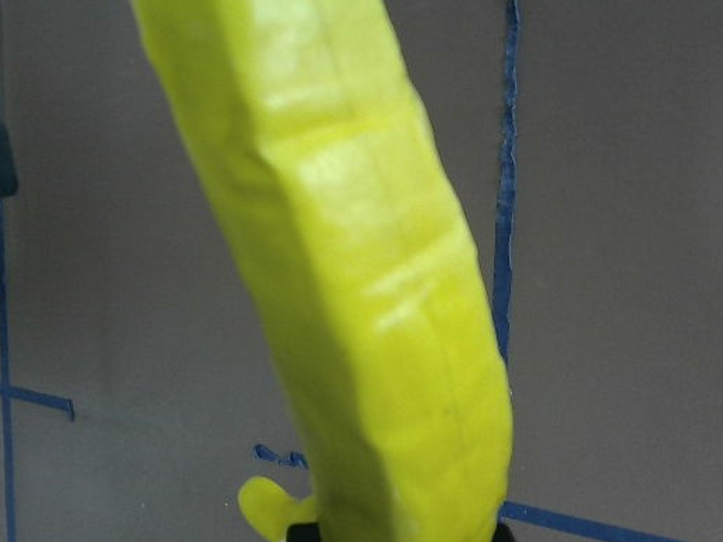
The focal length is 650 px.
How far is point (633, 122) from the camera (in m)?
0.324
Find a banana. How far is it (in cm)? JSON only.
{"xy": [269, 40], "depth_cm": 10.4}
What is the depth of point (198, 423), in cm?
45.6
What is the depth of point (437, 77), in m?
0.363
